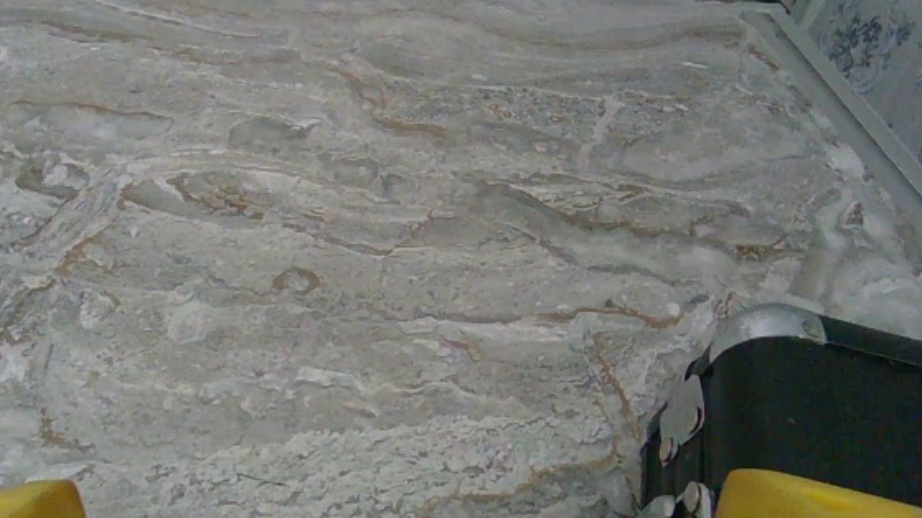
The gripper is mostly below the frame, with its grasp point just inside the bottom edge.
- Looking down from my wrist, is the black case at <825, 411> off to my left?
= no
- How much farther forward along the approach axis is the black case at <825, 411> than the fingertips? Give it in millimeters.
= 21
